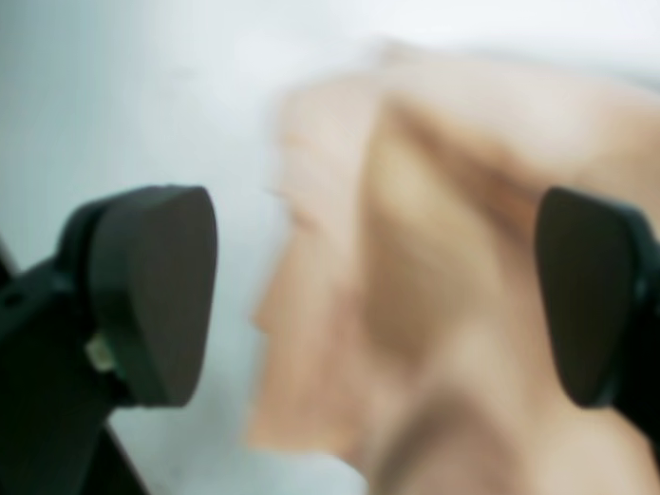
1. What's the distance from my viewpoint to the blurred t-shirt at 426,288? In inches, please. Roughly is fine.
Around 9 in.
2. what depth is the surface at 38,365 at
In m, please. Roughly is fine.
The camera is 0.07 m from the surface at 38,365.
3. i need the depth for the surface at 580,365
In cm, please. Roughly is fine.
The surface at 580,365 sits about 8 cm away.
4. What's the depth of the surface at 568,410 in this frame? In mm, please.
198 mm or so.
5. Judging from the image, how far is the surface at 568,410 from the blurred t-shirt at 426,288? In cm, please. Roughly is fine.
Close to 8 cm.
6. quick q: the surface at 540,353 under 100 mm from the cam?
no
